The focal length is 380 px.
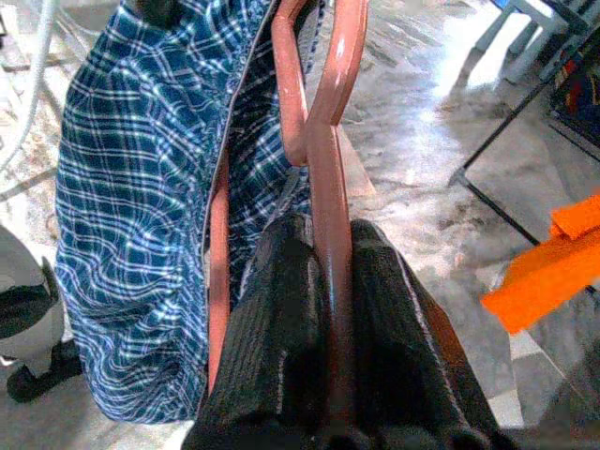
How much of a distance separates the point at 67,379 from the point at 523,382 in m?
1.00

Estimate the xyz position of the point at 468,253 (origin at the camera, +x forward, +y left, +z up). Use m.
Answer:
(1.087, -0.483, -0.094)

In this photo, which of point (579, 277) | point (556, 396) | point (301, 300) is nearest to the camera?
point (301, 300)

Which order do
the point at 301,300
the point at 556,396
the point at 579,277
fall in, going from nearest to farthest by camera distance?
1. the point at 301,300
2. the point at 579,277
3. the point at 556,396

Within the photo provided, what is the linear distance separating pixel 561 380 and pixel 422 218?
1.720ft

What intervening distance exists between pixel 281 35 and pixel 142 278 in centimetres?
17.8

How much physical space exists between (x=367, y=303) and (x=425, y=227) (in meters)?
1.10

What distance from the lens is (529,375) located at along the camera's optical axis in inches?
36.52

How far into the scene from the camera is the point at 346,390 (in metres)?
0.06

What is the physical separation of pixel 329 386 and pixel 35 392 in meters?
0.82

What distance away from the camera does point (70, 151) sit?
0.777 feet

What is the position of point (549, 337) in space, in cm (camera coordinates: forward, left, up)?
(99.6, -65.8, -30.8)

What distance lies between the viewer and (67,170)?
0.799ft

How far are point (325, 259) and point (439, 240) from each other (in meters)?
1.09

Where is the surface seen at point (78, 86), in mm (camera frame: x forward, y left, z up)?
(223, 130, 79)

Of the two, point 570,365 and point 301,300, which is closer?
point 301,300

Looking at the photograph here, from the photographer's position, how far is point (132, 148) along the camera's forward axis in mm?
227

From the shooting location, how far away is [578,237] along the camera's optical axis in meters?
0.61

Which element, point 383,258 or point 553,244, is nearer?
point 383,258

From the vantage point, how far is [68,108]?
0.23 metres

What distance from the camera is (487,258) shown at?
3.588 feet

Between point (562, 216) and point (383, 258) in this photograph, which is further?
point (562, 216)

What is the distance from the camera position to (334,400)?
0.06 m
